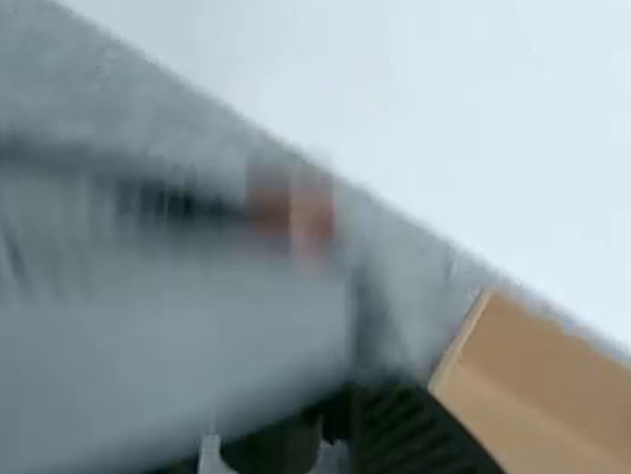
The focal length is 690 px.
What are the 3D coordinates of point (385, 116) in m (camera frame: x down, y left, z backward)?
(-0.092, -0.053, -0.523)

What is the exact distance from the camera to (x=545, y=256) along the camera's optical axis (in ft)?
1.67

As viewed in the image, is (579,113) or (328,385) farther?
(579,113)

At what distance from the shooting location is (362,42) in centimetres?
51.1

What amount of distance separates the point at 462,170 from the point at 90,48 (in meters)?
0.32

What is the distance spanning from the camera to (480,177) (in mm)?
511

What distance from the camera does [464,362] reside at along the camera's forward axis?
0.40m

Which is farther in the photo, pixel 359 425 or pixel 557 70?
pixel 557 70

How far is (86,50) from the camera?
56.5 cm

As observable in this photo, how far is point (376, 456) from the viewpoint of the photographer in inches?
3.72

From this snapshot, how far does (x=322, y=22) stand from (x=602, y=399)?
32.2 centimetres

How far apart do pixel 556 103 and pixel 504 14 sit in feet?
0.23

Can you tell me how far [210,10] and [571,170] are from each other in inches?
11.87

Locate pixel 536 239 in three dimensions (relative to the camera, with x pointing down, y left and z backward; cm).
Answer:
(0.2, -16.1, -50.9)

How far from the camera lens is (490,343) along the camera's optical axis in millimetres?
388

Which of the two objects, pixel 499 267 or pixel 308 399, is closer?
pixel 308 399

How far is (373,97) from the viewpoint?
1.711 feet

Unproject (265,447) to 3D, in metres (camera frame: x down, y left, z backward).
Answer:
(0.036, 0.009, -0.120)

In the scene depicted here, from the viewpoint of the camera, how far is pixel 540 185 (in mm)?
496
